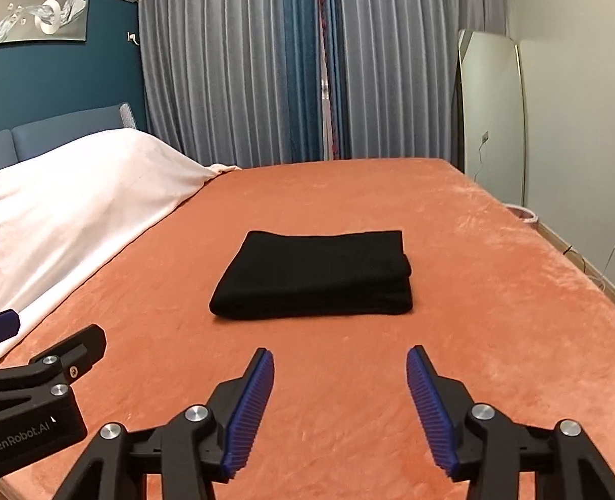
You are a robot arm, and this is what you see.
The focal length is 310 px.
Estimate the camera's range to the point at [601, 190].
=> Depth: 983 millimeters.
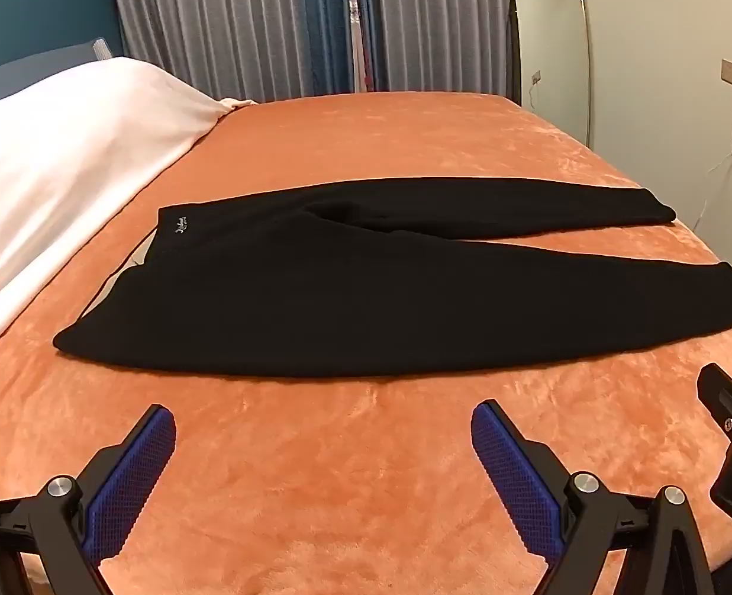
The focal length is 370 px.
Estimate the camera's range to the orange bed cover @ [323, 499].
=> Depth: 205 millimeters.
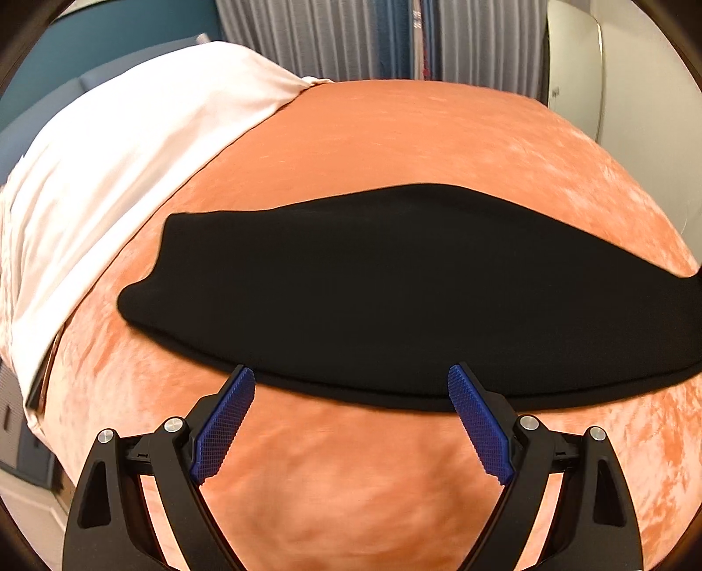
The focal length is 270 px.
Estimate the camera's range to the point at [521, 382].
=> Depth: 153 millimeters.
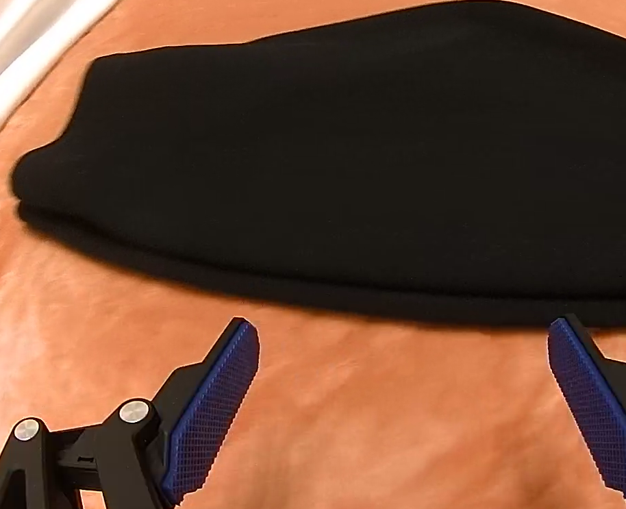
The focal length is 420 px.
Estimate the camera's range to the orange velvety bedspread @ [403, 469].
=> Depth: 148 millimeters.
